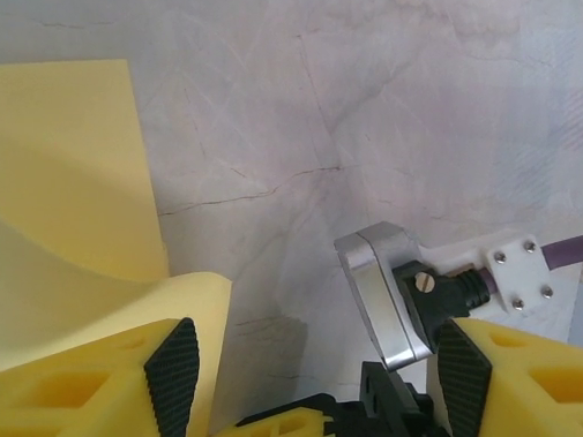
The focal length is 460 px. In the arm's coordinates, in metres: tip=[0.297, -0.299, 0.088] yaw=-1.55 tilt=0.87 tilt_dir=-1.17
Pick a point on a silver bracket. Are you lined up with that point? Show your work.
Silver bracket: at (380, 291)
Where the gripper would land if lowered vertically: (147, 262)
Offset right in the picture: about 0.046 m
Offset up in the picture: about -0.009 m
Picture right, in the arm's axes = (cos(yaw), sin(yaw)) = (cos(-1.55), sin(-1.55)) = (0.021, -1.000)
Picture up, in the arm's axes = (-sin(yaw), cos(yaw)) = (1.000, 0.021)
Move = offset right * picture right + offset up * picture up = 0.046 * (0.021, -1.000) + (-0.009) * (1.000, 0.021) = (-0.008, -0.046) m
New position = tip + move = (0.297, -0.299) + (-0.008, -0.046) = (0.289, -0.345) m
Distance to move = sqrt((-0.008)^2 + (-0.046)^2) = 0.047 m
Lined up (within 0.02 m)? 0.047 >= 0.02, so no
